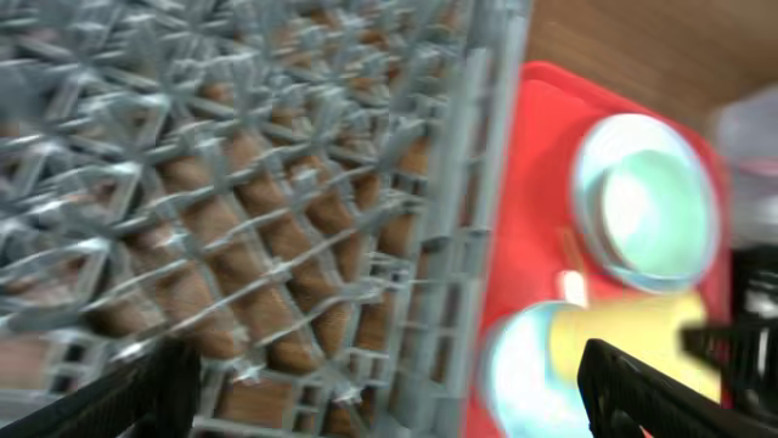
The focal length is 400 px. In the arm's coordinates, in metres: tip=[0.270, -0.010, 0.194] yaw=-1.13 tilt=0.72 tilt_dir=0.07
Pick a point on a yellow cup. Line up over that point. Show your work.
Yellow cup: at (625, 324)
Spot straight below the gripper: (303, 321)
Gap right in the image ≈ 0.199 m
Gap up in the image ≈ 0.001 m
Image right, in the arm's axes = (cos(yaw), sin(yaw)) = (cos(-1.13), sin(-1.13)) = (0.427, -0.904)
Image up, in the arm's axes = (-sin(yaw), cos(yaw)) = (0.904, 0.427)
Move = gap right · image right + gap up · image up = 0.199 · (0.427, -0.904) + 0.001 · (0.904, 0.427) = (0.086, -0.179) m
Target = tip + move = (0.270, -0.010) + (0.086, -0.179) = (0.356, -0.189) m
Length of the move = √(0.086² + (-0.179)²) = 0.199 m
Lined up before the move (within 0.02 m)? 0.199 ≥ 0.02, so no
